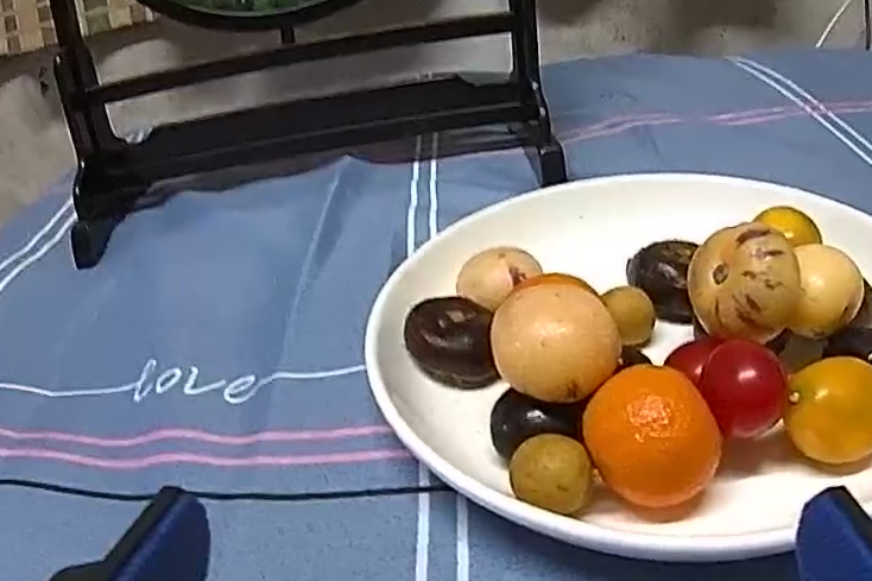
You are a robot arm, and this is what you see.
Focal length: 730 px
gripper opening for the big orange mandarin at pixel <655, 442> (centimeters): 3.9
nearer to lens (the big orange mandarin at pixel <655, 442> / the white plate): big orange mandarin
